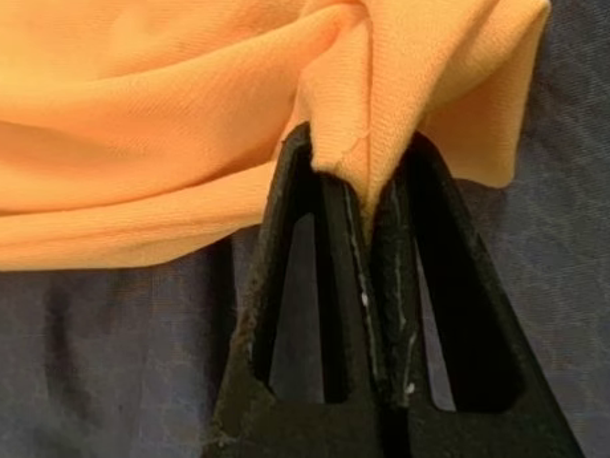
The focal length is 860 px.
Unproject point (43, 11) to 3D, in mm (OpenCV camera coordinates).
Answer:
(-54, -45, 173)

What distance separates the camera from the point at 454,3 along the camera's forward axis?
115 millimetres

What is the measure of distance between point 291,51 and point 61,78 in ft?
0.183

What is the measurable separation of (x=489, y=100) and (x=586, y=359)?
1.81 inches

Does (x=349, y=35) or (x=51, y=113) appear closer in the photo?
(x=349, y=35)

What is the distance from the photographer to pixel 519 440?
3.26 inches

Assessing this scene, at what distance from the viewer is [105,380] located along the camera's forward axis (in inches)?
7.52

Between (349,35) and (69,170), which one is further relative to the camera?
(69,170)

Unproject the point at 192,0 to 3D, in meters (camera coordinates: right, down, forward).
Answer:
(-0.020, -0.042, 0.153)

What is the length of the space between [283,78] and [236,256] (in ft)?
0.156

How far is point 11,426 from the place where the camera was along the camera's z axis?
207 mm

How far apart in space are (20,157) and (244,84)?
59 millimetres

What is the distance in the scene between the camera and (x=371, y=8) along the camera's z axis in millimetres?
120

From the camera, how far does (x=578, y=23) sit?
0.440 feet

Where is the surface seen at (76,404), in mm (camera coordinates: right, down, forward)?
(-52, 40, 197)

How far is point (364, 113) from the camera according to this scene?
11.7 centimetres

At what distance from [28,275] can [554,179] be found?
118 millimetres

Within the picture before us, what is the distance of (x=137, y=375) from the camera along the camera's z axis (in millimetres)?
187

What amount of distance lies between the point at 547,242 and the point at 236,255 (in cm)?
6.1

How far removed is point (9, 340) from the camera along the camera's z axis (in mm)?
201
